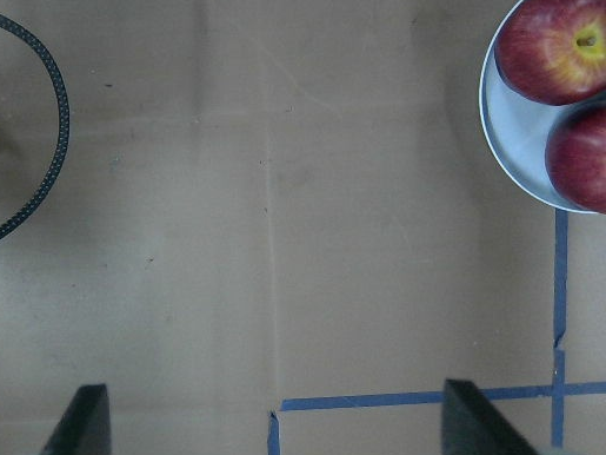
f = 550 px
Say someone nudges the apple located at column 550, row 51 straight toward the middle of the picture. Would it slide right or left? left
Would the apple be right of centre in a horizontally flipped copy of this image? no
